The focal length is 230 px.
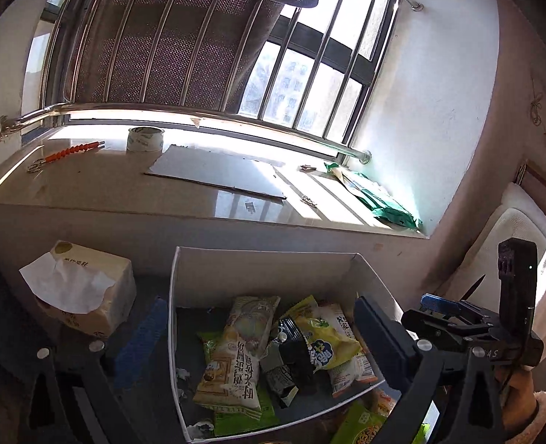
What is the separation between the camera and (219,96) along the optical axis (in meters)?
0.606

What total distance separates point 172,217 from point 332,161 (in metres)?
0.871

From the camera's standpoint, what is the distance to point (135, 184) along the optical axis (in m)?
0.327

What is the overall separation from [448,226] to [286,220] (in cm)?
63.2

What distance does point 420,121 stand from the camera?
62.6 cm

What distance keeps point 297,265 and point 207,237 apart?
0.456ft

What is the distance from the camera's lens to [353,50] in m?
0.604

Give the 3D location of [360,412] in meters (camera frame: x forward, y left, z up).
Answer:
(0.190, -0.114, -0.234)

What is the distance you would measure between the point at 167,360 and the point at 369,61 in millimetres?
1119

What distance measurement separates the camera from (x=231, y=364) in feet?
0.661

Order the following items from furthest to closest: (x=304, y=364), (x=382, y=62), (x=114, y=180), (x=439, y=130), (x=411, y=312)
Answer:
(x=382, y=62) > (x=439, y=130) > (x=114, y=180) > (x=304, y=364) > (x=411, y=312)

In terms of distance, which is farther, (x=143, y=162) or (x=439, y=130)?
(x=439, y=130)

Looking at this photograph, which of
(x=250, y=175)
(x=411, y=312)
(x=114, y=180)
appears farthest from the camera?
(x=250, y=175)

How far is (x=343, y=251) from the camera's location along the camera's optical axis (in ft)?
1.495

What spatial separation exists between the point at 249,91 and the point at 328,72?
0.289 m

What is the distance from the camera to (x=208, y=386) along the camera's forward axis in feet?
0.594

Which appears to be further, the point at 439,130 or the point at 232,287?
the point at 439,130

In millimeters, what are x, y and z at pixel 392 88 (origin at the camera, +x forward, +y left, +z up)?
(723, -500, 557)

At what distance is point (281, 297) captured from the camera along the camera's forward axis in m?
0.345

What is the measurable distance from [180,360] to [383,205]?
579 millimetres

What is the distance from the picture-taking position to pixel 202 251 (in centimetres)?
25.4

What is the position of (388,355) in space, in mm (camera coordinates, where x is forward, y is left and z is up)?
(68, -46, -51)

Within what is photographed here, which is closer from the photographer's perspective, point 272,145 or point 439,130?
point 439,130
